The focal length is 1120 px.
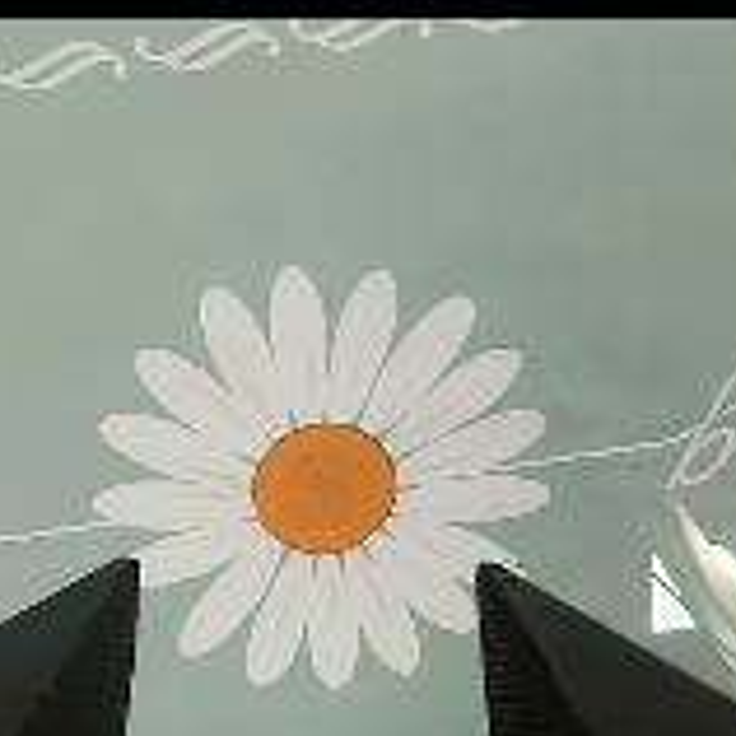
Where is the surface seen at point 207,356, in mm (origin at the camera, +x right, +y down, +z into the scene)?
(-40, -3, 278)

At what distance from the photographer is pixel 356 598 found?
30.5cm

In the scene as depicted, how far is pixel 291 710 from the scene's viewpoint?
31.4cm

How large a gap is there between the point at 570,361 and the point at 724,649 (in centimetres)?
10.5

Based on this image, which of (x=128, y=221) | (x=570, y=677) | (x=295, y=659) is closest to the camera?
(x=570, y=677)

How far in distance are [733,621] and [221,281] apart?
0.178 m

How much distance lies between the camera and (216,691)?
30.9 cm

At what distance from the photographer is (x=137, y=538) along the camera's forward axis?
291 mm

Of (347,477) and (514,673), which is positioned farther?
(347,477)

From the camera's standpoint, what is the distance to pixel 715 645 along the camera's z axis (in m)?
0.327

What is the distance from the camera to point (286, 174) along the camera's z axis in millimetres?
268

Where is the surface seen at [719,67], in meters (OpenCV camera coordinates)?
(0.084, -0.072, 0.275)

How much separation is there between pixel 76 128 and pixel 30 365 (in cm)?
5.9

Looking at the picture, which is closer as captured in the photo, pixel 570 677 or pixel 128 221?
pixel 570 677

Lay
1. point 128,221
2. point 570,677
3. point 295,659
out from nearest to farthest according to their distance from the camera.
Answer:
point 570,677 → point 128,221 → point 295,659

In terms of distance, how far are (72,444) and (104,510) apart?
2.0 cm

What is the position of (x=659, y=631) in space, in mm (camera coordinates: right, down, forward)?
(84, 76, 323)

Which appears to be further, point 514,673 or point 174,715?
point 174,715

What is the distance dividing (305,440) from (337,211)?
5.9cm

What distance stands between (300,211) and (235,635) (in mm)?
118

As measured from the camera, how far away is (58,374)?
27.5cm

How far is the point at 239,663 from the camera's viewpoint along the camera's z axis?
307 millimetres

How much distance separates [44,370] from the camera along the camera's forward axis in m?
0.274
